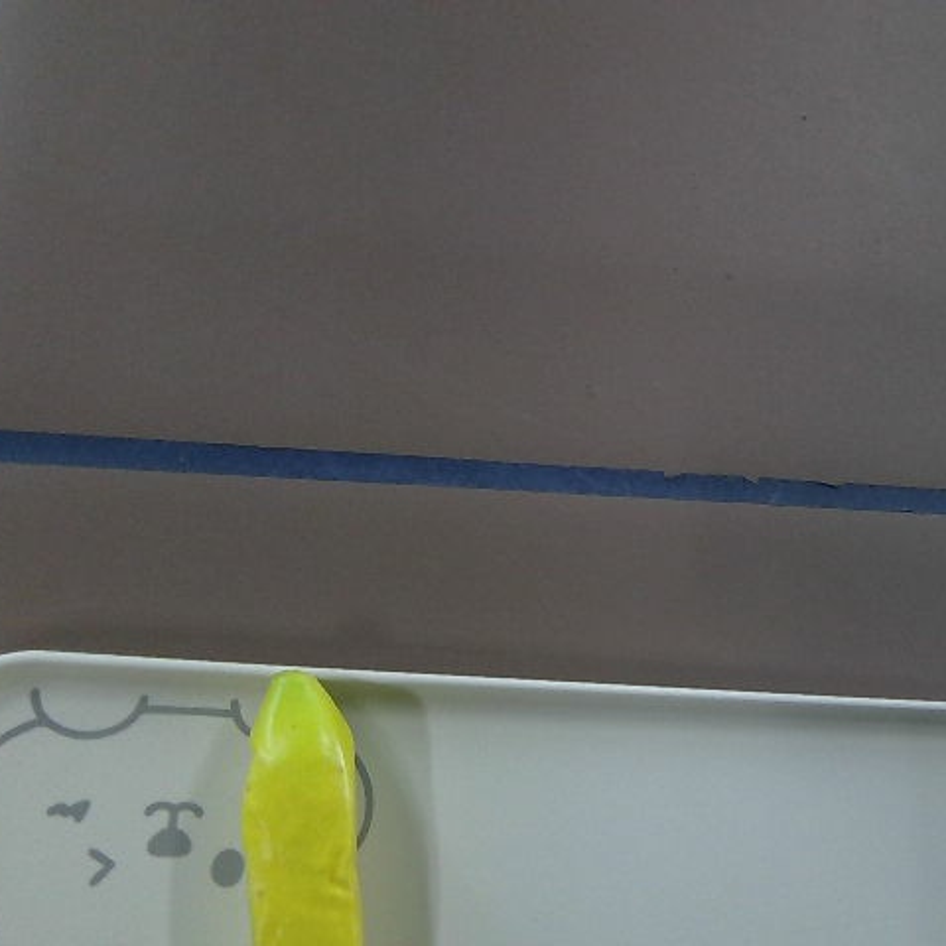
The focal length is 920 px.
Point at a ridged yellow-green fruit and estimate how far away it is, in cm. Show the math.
Position in the image: (300, 783)
Edges: (244, 811), (356, 806)
Size in pixels = sqrt((356 - 244)**2 + (811 - 806)**2) = 112 px
Actual size ~ 3.0 cm
Distance = focal length * actual size / size in pixels = 920 * 3.0 / 112 = 24.6 cm
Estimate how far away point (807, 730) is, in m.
0.326
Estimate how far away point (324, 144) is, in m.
0.319
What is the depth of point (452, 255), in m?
0.324
